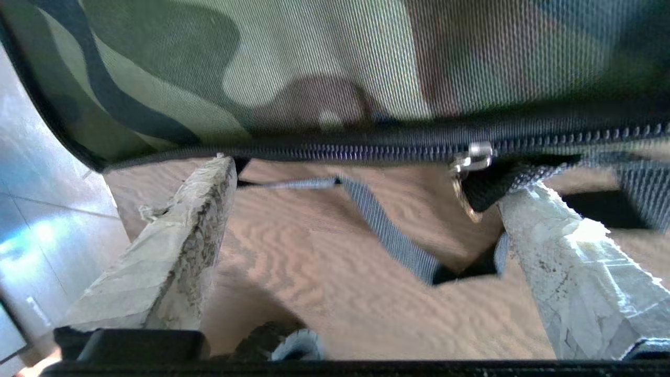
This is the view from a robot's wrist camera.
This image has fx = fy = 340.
Where along the depth axis is the strap at (392, 236), counting from the camera (millimeters)?
312 mm.
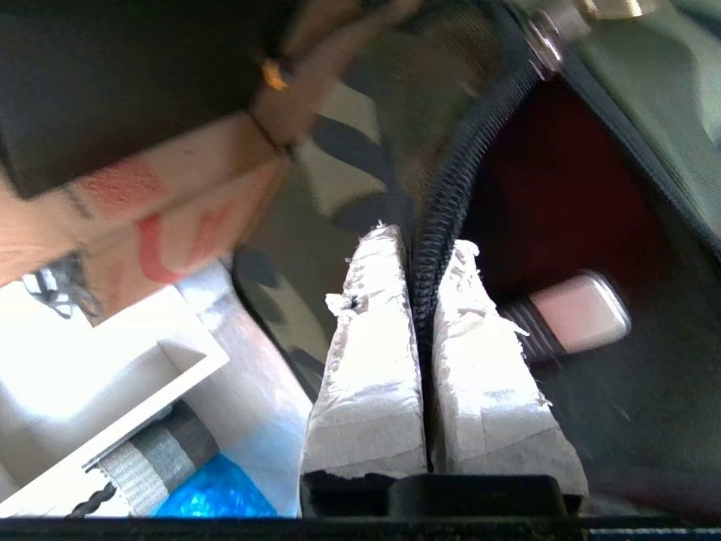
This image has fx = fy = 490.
Where along the depth axis is the spot at (152, 134), counting from the camera (millimeters)?
455 mm.
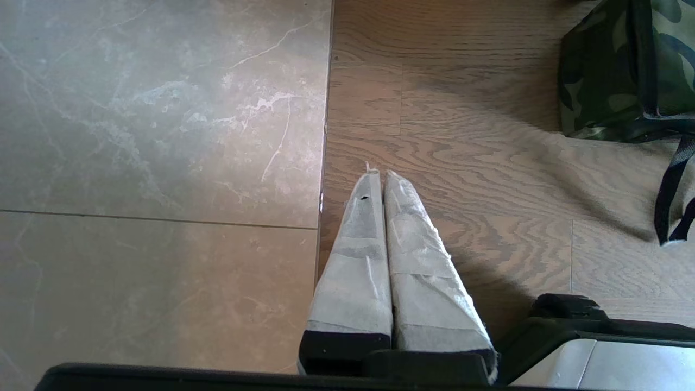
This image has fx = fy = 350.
Where along the depth axis is the bag at (624, 70), counting from the camera (millimeters)?
466 mm.
